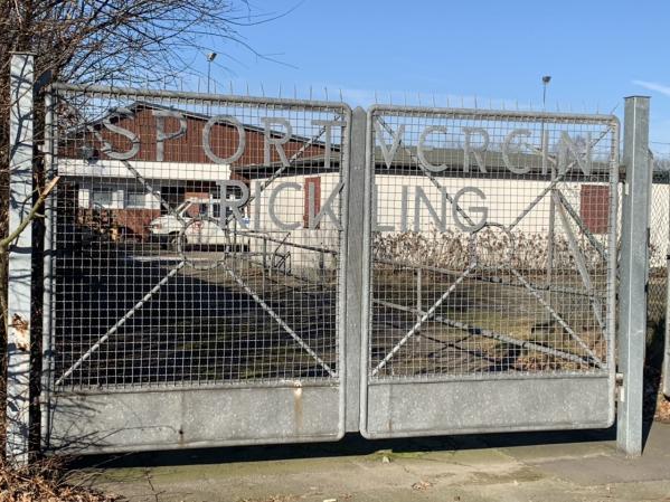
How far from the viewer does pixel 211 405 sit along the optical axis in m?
5.38

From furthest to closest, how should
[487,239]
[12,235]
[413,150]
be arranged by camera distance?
1. [487,239]
2. [413,150]
3. [12,235]

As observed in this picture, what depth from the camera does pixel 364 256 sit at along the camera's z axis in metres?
5.61

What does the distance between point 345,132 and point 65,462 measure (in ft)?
9.60

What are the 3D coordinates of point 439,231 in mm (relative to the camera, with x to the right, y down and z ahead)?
(793, -145, 6044)

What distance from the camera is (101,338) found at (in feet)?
16.7

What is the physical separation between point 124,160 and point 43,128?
1.89 ft

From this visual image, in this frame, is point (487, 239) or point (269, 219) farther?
point (487, 239)

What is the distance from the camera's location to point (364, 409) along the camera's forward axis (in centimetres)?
561

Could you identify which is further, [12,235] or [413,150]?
[413,150]

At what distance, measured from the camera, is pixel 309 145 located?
17.8ft

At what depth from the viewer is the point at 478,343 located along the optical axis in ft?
34.6

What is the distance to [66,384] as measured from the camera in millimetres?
5522

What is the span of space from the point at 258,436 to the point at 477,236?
254cm

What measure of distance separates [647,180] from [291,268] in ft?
19.6

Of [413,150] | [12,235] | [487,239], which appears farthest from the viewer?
[487,239]

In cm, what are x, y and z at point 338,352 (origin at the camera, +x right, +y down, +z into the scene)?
(2, 72, 561)

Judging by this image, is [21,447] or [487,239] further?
[487,239]

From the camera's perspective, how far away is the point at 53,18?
6.12 m

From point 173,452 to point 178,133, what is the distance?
2558mm

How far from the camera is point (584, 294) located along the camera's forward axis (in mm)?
6673

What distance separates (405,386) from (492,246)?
1.70 m

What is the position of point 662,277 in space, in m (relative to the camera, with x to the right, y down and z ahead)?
(5.20, 0.43, 12.58)
